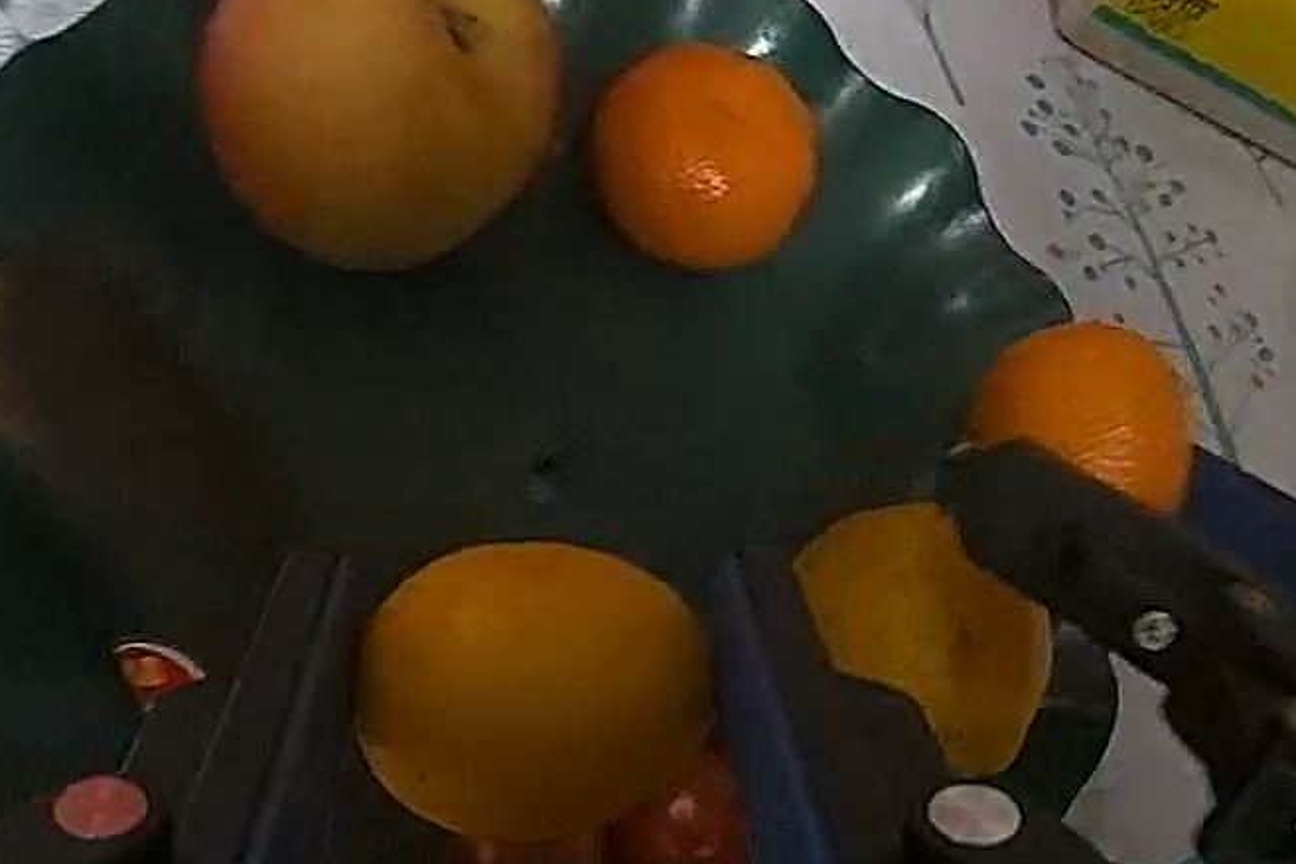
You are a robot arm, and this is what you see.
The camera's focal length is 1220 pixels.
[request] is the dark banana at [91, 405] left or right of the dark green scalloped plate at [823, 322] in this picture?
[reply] left
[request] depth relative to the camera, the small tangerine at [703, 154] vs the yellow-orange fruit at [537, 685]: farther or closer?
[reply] farther
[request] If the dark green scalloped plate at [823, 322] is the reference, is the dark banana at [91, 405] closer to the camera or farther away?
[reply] closer
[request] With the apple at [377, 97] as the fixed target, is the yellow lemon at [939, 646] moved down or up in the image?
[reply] up
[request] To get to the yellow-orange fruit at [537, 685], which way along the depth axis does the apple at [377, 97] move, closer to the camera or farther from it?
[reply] closer
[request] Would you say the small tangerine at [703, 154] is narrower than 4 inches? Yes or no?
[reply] yes
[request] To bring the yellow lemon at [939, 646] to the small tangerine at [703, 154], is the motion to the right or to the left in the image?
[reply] left
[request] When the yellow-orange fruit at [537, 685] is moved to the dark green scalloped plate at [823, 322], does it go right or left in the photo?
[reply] right
